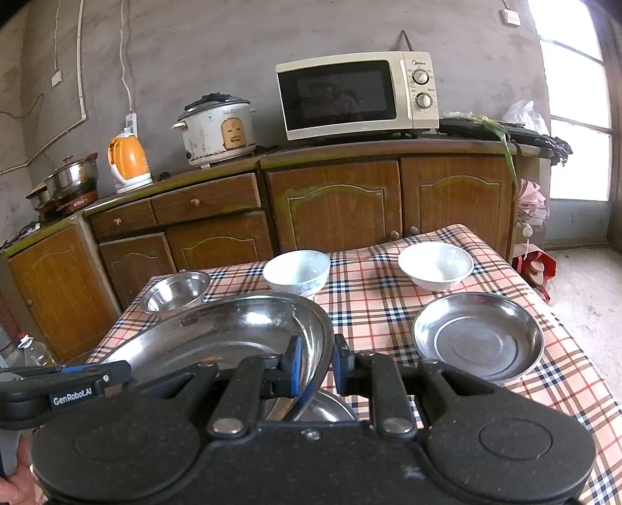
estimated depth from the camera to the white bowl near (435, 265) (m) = 0.578
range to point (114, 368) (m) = 0.177
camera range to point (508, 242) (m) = 0.808
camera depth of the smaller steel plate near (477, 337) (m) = 0.400
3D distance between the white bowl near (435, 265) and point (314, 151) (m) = 0.443
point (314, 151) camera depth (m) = 0.746
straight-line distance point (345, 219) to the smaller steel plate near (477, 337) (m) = 0.530
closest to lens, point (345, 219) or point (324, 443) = point (324, 443)
